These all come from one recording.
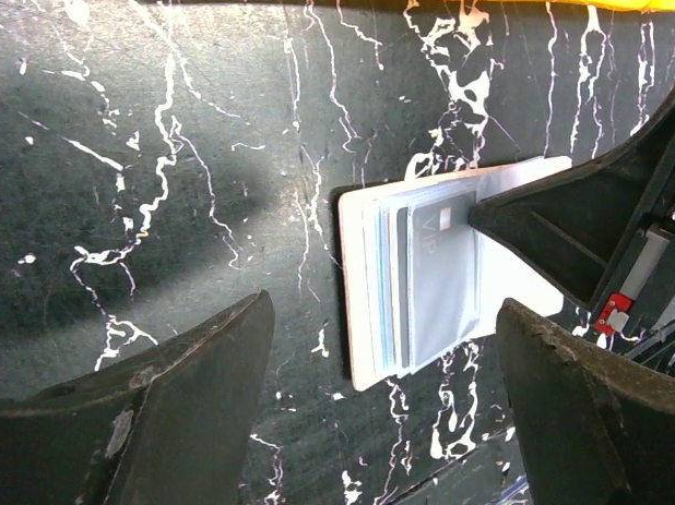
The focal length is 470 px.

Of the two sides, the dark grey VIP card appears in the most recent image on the right.
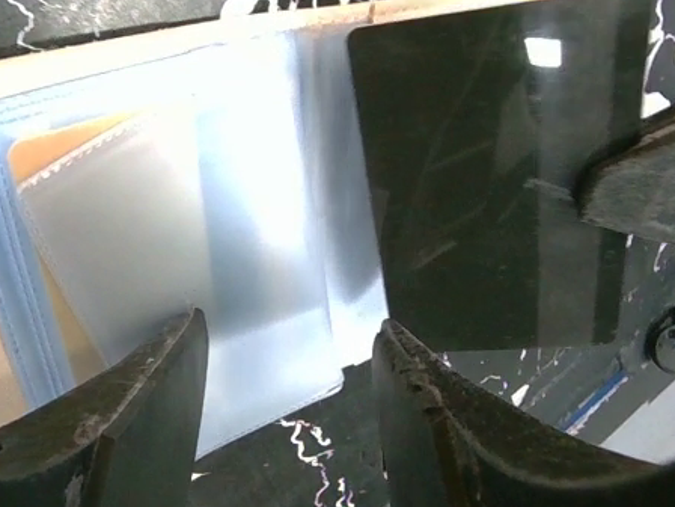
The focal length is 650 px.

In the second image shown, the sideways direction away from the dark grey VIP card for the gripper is left.
